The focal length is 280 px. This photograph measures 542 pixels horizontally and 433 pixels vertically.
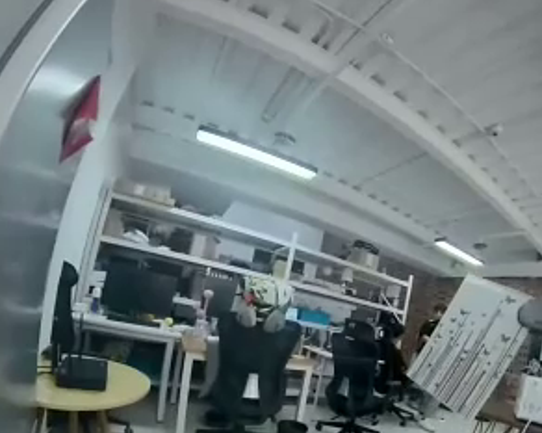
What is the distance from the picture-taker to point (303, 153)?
138.51 inches

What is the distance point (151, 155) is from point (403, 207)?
347.5 cm

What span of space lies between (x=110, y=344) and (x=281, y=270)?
6.347 feet

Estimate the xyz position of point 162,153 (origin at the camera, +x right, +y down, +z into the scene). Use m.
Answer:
(-1.339, -0.819, 3.643)

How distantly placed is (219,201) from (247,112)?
1765 mm

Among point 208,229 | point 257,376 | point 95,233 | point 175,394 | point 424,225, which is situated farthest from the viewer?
point 424,225

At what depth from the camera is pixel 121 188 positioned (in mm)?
2830

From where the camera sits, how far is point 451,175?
2930 millimetres

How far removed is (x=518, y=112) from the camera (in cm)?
179.3

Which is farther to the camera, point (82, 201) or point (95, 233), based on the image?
point (95, 233)

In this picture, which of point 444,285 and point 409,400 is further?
point 444,285

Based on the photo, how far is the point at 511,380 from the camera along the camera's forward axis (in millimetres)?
2853

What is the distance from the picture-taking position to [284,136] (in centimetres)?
251.2

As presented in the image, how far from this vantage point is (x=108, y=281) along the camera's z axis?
2375 mm

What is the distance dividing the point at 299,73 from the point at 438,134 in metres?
1.306

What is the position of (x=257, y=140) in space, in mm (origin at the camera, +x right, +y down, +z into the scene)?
(-171, -903, 3512)

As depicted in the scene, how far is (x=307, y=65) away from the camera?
201.8 cm

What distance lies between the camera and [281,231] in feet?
15.122

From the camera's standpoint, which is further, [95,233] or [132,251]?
[132,251]

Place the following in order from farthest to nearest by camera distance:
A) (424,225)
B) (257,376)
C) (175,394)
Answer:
(424,225) → (175,394) → (257,376)

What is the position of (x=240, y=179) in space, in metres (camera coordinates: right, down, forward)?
(-0.399, -0.488, 3.870)

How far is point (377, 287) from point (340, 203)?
1.500m

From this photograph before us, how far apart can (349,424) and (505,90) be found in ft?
10.178
